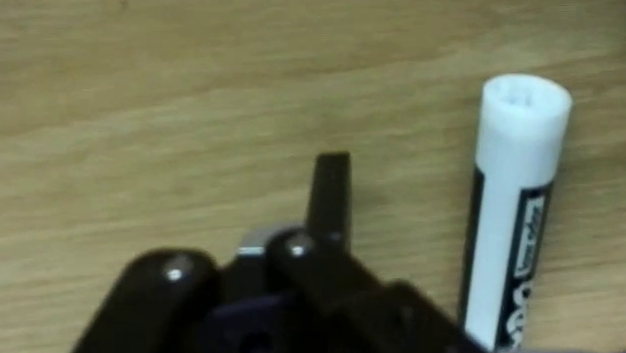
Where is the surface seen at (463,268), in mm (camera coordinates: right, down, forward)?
(35, 21, 171)

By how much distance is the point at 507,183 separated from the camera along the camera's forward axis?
15.1 cm

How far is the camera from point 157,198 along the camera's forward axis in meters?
0.17

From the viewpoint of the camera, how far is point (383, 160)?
0.544 ft

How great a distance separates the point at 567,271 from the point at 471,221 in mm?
39

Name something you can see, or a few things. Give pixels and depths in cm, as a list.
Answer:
- marker (515, 206): 15.3 cm

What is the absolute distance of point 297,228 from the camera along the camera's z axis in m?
0.12

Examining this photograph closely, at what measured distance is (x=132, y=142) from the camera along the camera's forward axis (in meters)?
0.16

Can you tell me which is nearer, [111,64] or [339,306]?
[339,306]

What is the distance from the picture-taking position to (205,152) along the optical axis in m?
0.16

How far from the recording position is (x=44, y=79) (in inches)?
6.08

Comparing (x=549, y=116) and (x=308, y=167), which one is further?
(x=308, y=167)

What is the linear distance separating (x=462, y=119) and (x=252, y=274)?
6.4 centimetres

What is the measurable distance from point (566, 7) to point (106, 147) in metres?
0.10

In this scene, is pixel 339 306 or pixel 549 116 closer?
pixel 339 306

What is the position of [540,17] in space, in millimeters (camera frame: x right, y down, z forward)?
(48, -33, 147)

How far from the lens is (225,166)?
16.6 centimetres

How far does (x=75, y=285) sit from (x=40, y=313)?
1.3 cm
